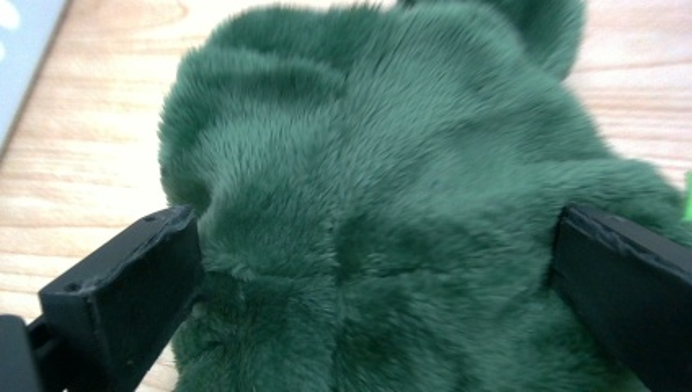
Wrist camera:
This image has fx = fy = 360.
1. How far away from the viewer does the plush toy seen at column 384, row 203 sit in cm?
roughly 7.8 cm
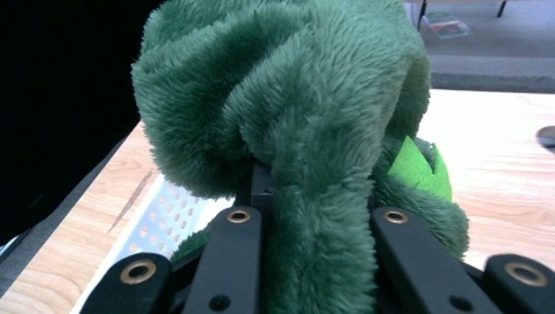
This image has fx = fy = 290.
2. How far away from the viewer does the spot at column 50, row 109 sit in cm?
roughly 89.1 cm
